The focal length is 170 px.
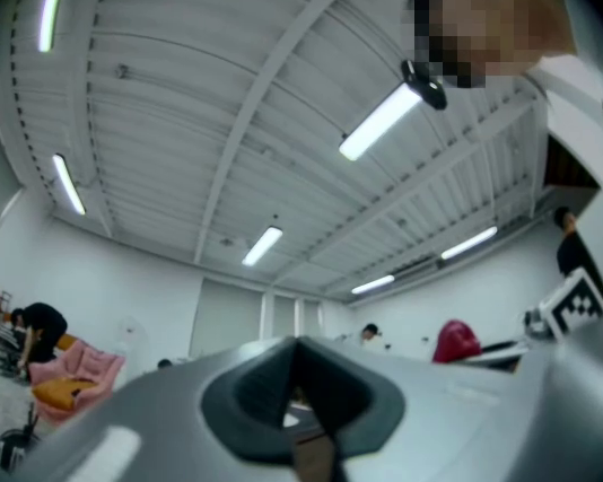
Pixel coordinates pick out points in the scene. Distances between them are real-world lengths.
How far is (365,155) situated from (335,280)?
344.8cm

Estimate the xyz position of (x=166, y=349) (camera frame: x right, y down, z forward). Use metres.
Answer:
(-2.417, 1.922, 2.186)

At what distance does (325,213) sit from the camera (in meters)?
2.413

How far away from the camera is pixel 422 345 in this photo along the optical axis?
330.1 cm

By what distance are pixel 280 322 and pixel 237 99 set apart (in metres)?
4.191

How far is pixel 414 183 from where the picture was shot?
1.763 meters

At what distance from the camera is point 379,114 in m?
1.074

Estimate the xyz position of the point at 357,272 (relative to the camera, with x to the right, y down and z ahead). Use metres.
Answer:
(1.395, 0.778, 4.084)

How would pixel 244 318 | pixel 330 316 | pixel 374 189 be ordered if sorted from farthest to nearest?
pixel 330 316, pixel 244 318, pixel 374 189

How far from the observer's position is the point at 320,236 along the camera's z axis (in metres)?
2.853

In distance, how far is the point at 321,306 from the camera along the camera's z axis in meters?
4.750

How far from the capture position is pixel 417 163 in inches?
66.92

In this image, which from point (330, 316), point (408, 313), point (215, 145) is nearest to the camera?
point (215, 145)

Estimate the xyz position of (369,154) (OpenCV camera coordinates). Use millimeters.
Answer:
(725, -928, 1655)

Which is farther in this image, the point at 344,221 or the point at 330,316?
the point at 330,316

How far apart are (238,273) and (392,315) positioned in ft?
13.975

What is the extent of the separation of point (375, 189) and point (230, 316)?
355.7 centimetres

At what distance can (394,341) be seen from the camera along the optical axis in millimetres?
3908

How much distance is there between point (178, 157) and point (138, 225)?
1.881 metres

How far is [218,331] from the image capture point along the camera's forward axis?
294.7 centimetres

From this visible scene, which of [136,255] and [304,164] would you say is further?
[136,255]

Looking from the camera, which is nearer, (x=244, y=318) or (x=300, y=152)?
(x=300, y=152)

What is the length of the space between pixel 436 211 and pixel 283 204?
2.389 m
